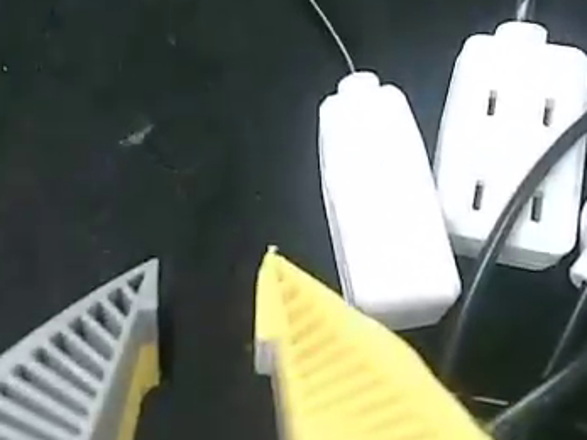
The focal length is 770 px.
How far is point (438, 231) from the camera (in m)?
0.148
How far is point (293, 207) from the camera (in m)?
0.177
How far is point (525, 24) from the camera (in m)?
0.176
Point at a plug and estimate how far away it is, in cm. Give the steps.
Pixel: (388, 234)
Opposite edges: (346, 77), (412, 327)
Size in pixels = sqrt((412 - 346)^2 + (327 - 77)^2) = 259 px
Physical size: about 5.3 cm
Depth = focal length * physical size / size in pixels = 770 * 5.3 / 259 = 15.8 cm
